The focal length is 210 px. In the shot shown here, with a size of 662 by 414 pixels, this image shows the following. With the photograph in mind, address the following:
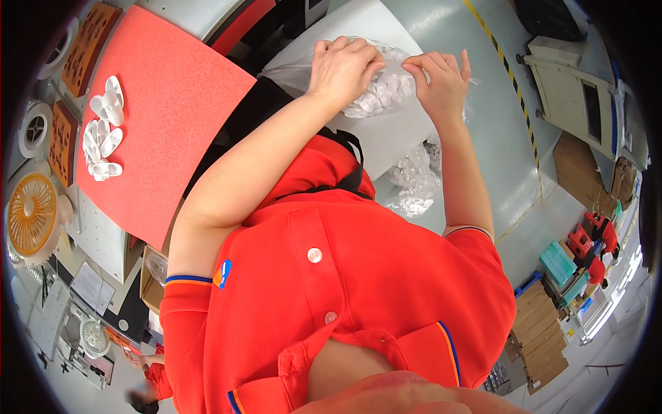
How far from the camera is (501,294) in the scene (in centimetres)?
15.7

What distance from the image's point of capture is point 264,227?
174 millimetres

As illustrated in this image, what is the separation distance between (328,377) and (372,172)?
0.682m

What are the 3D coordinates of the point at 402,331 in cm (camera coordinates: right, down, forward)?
(5.7, 9.0, 14.7)

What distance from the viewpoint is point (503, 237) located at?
59.59 inches

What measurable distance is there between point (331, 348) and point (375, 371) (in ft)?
0.134

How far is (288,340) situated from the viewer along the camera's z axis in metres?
0.138

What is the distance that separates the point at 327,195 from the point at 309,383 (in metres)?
0.206

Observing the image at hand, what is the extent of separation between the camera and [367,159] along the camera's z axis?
700mm

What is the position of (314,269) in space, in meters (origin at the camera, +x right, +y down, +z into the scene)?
(-0.013, 0.040, 0.164)

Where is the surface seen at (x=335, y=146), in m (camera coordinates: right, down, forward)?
(0.007, -0.123, 0.351)

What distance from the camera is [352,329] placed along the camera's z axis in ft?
0.494

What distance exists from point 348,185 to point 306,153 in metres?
0.078

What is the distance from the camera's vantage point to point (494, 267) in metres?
0.190

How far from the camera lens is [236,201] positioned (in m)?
0.213

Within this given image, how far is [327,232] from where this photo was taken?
17.2 centimetres
